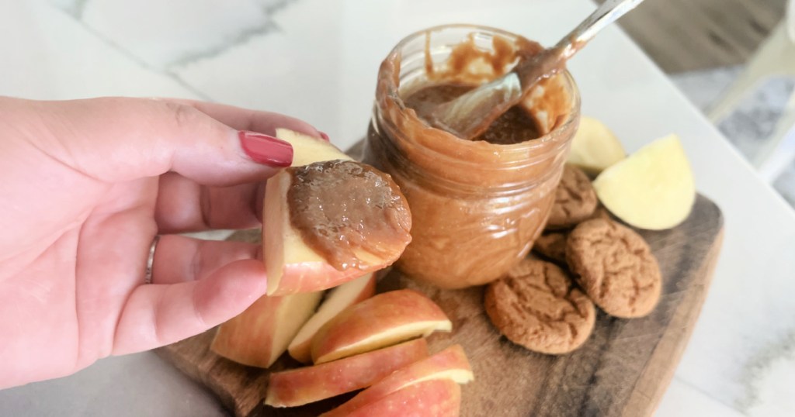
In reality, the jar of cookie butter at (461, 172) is 7.3 centimeters wide.
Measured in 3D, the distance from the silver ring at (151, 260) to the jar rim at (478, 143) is 12.4 centimeters.
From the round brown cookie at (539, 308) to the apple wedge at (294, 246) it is 11.8 centimeters.
